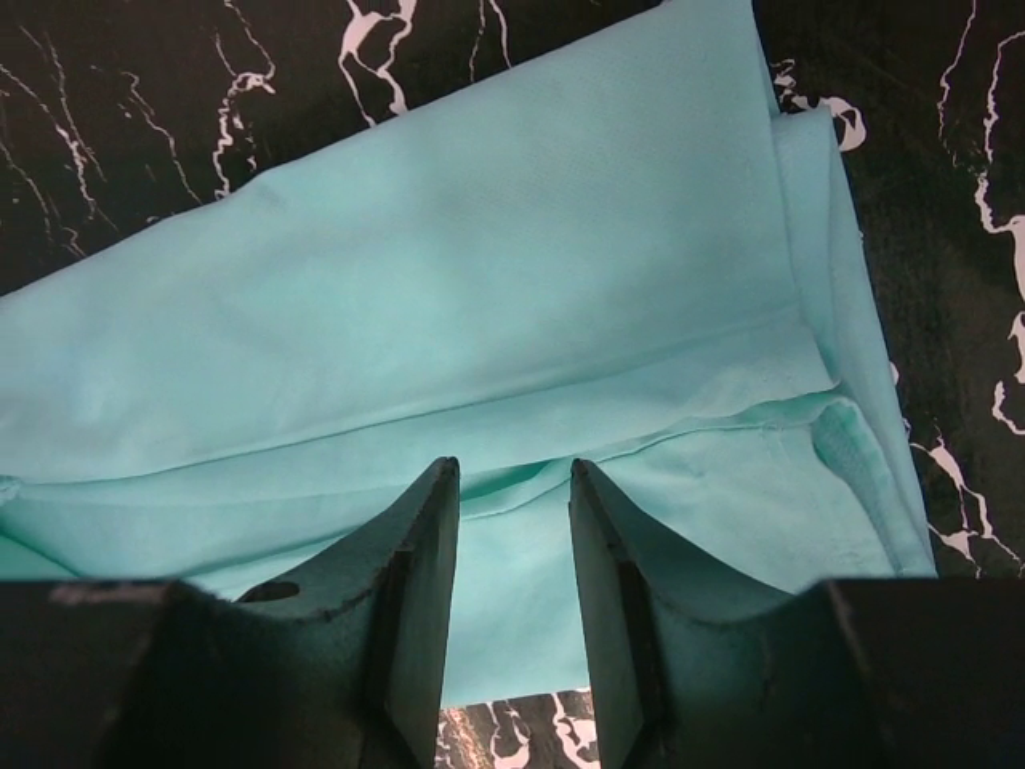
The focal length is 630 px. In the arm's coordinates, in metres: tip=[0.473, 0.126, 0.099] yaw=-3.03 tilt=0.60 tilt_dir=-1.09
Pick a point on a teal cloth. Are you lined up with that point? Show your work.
Teal cloth: pixel (593, 257)
Where the gripper would land if lowered straight down: (566, 380)
Gap right in the picture ≈ 0.009 m
Gap up in the picture ≈ 0.042 m
Picture right, in the arm's axes = (cos(yaw), sin(yaw)) = (cos(-3.03), sin(-3.03)) = (-0.994, -0.111)
Picture up, in the arm's axes = (-sin(yaw), cos(yaw)) = (0.111, -0.994)
Move = gap right · picture right + gap up · picture up = 0.009 · (-0.994, -0.111) + 0.042 · (0.111, -0.994) = (-0.004, -0.043) m
Goal = tip + move = (0.473, 0.126) + (-0.004, -0.043) = (0.469, 0.083) m
Length of the move = √((-0.004)² + (-0.043)²) = 0.043 m
Lined up (within 0.02 m)? 0.043 ≥ 0.02, so no
